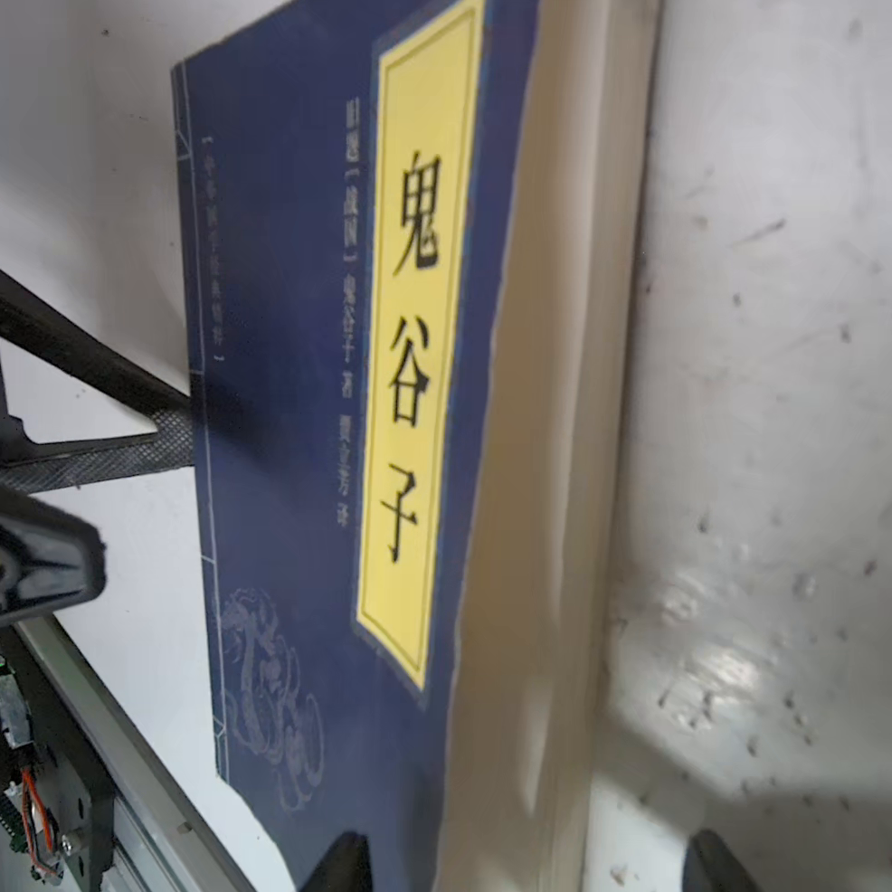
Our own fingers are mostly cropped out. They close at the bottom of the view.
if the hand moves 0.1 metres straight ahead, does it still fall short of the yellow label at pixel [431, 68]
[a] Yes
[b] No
[b]

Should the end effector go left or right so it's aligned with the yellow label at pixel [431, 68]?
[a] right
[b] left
[b]

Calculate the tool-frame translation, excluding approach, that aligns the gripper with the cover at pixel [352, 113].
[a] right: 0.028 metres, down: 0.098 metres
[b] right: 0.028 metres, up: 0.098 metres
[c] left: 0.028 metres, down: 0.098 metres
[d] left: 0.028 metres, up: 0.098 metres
[d]

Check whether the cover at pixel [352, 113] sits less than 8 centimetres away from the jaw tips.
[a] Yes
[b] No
[b]

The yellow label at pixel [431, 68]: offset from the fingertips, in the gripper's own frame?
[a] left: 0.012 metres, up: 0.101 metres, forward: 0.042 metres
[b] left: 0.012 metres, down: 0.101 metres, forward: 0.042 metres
[a]

